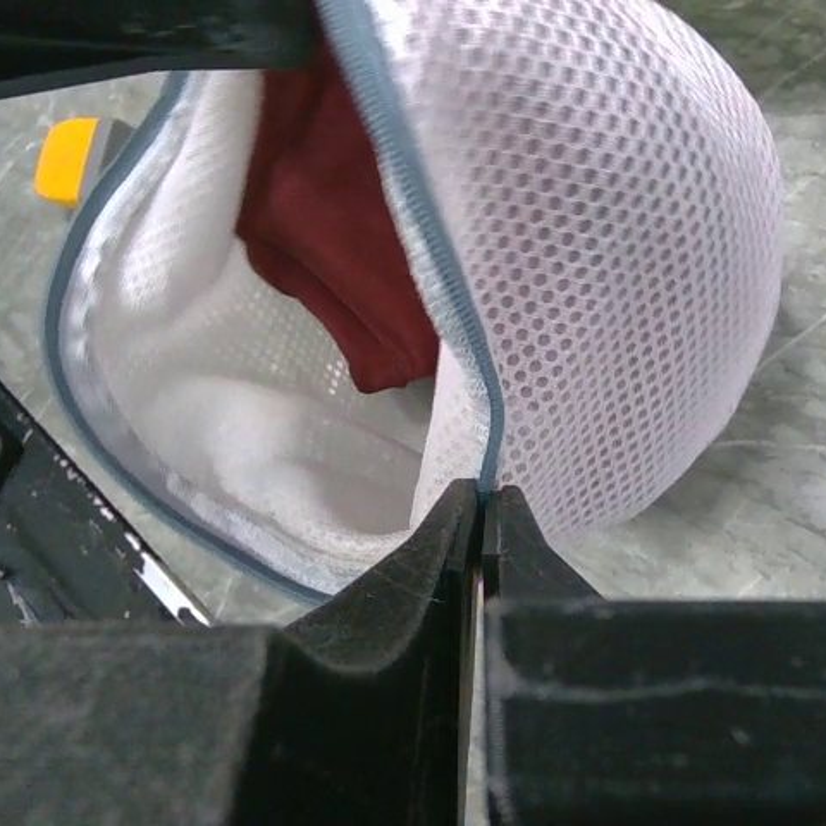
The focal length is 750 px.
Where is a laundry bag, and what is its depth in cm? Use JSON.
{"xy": [570, 154], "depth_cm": 12.9}
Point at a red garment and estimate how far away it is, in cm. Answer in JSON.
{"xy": [317, 231], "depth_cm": 21.5}
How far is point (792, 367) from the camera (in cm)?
23.2
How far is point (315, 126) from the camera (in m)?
0.20
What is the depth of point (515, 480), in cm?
14.9
